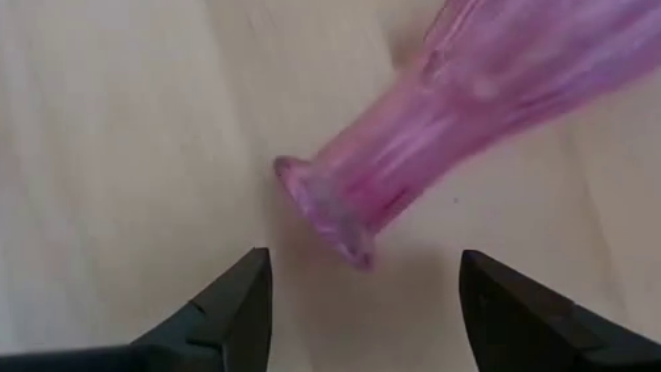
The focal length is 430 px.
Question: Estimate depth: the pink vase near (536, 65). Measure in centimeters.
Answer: The camera is 12.6cm from the pink vase near (536, 65).

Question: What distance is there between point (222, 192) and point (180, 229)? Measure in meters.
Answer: Roughly 0.015m in a straight line.

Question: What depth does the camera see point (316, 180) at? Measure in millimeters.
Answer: Its depth is about 119mm.

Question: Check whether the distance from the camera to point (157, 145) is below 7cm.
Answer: No

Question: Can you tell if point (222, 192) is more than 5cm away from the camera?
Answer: Yes

